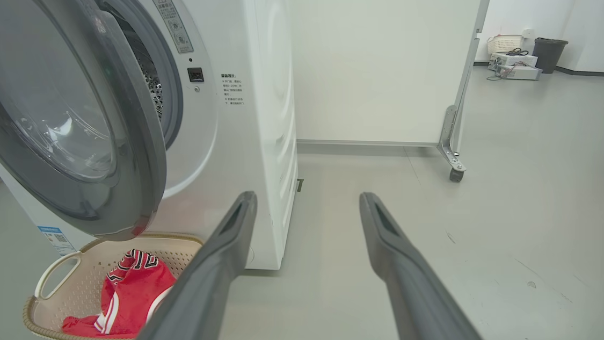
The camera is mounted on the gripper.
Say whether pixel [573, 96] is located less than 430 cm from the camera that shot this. yes
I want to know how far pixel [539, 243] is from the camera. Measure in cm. approx. 62.3 cm
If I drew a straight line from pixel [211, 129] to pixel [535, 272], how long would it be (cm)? approx. 71.9 cm
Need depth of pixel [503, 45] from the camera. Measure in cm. approx. 282.0 cm
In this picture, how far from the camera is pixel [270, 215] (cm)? approx. 46.8 cm
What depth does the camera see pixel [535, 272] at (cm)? approx. 54.9 cm
